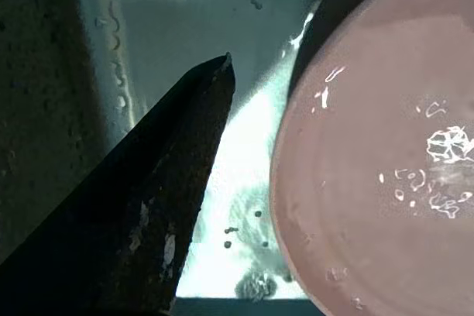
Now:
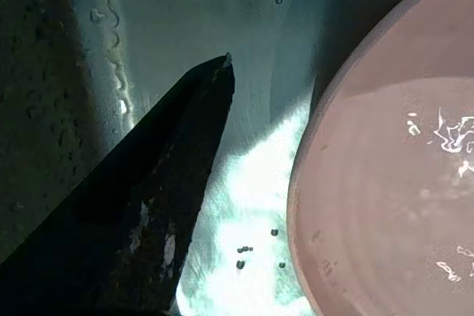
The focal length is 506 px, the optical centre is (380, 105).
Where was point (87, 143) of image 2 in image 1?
[92, 135]
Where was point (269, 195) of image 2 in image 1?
[252, 179]
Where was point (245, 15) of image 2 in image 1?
[230, 19]
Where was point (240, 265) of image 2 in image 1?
[227, 245]
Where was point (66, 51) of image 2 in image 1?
[75, 53]
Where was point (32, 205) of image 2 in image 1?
[47, 186]
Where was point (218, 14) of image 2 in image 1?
[206, 19]
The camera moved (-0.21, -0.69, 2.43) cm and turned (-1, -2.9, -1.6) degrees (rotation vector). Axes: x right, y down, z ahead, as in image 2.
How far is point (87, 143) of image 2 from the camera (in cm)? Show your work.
Match in image 1: (92, 135)
Lens distortion: small
Corrected for the turn = (92, 135) rotated by (1, 2.9, 1.6) degrees = (125, 118)
Parallax in x = 125 − 87 = 38 px
Pixels from centre = 125 − 380 = -255 px
Depth = (focal length × move right − pixels from centre × move ahead) ÷ parallax = (506 × (-0.21) − (-255) × 2.43) ÷ 38 = (-106.26 − (-619.65)) ÷ 38 = 513.39 ÷ 38 = 13.5 cm
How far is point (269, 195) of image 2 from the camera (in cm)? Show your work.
Match in image 1: (252, 179)
Lens distortion: small
Corrected for the turn = (252, 179) rotated by (1, 2.9, 1.6) degrees = (277, 166)
Parallax in y = 166 − 195 = -29 px
Pixels from centre = 166 − 105 = 61 px
Depth = (focal length × move down − pixels from centre × move ahead) ÷ parallax = (506 × (-0.69) − 61 × 2.43) ÷ (-29) = (-349.14 − 148.23) ÷ (-29) = -497.37 ÷ (-29) = 17.2 cm
